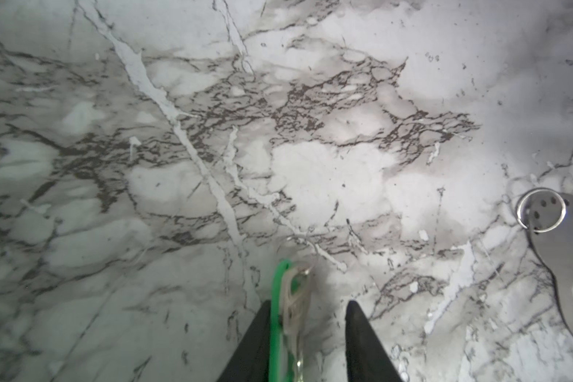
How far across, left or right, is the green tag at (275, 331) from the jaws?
1.1 centimeters left
